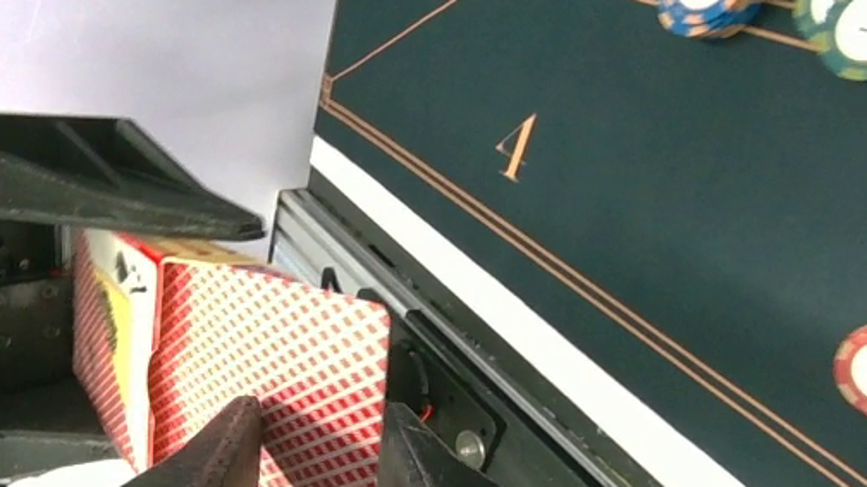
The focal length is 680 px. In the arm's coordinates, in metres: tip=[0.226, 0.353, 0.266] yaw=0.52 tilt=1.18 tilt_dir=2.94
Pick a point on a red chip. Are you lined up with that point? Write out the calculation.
Red chip: at (862, 353)
Spot straight below the gripper: (320, 409)
Offset right in the image ~ -0.003 m
Offset up in the image ~ -0.019 m (measured parallel to the ground, though from here the point appears above the landing spot)
Image right, in the arm's axes = (cos(yaw), sin(yaw)) = (cos(0.52), sin(0.52)) = (0.868, 0.497)
Image up, in the arm's axes = (-sin(yaw), cos(yaw)) = (-0.497, 0.868)
Move = offset right * image right + offset up * image up = -0.003 * (0.868, 0.497) + (-0.019) * (-0.497, 0.868) = (0.007, -0.018) m
New position = tip + move = (0.226, 0.353) + (0.007, -0.018) = (0.233, 0.335) m
Distance to move = sqrt(0.007**2 + (-0.018)**2) = 0.019 m
Lined up (within 0.02 m)? 0.019 < 0.02, so yes
